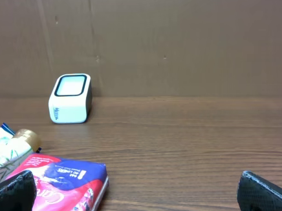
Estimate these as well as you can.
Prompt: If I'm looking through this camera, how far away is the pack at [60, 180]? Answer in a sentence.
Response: The photo places the pack at [60, 180] at a depth of 26.5 cm.

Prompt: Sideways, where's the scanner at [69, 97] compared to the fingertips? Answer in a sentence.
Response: The side offset from the fingertips to the scanner at [69, 97] works out to 15.8 cm left.

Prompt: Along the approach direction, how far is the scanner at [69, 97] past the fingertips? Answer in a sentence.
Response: To be level with the scanner at [69, 97], the gripper must still advance 38.6 cm.

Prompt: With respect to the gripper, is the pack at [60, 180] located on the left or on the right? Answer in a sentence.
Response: For alignment with the pack at [60, 180], the direction of travel is left.

